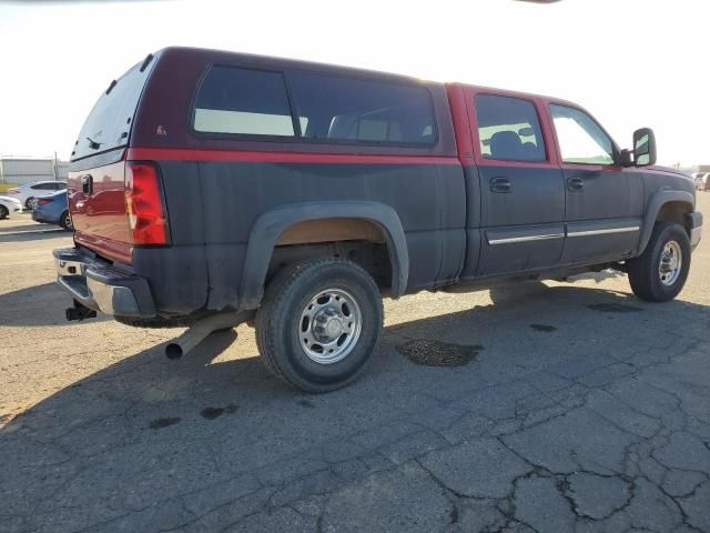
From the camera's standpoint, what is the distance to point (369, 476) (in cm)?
238

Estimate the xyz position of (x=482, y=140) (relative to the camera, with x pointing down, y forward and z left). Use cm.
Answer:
(-99, 406, -100)

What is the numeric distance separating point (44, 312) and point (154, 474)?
377 centimetres

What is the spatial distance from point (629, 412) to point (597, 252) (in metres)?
2.29

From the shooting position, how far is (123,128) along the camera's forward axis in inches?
115

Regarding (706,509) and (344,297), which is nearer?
(706,509)

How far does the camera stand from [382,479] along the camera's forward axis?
237 centimetres

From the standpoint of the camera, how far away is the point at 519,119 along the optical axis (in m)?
4.52

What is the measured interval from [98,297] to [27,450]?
846mm

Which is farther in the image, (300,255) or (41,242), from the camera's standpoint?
(41,242)

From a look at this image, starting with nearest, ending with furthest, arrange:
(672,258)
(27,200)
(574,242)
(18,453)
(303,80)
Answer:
1. (18,453)
2. (303,80)
3. (574,242)
4. (672,258)
5. (27,200)

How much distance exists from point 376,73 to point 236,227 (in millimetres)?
1533

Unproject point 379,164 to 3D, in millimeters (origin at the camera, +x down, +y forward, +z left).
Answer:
(-675, 3436, -166)

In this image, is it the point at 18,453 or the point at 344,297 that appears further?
the point at 344,297

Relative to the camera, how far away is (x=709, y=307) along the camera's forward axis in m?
5.60

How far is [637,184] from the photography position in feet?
17.1

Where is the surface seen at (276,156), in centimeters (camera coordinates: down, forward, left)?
(-64, 301, 46)

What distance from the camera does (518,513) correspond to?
6.98 feet

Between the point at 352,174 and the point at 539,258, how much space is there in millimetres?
2086

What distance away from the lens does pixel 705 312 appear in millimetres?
5371

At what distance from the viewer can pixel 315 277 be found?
10.6 feet

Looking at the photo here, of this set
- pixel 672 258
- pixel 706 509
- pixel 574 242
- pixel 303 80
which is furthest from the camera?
pixel 672 258

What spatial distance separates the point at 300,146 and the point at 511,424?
2027 millimetres
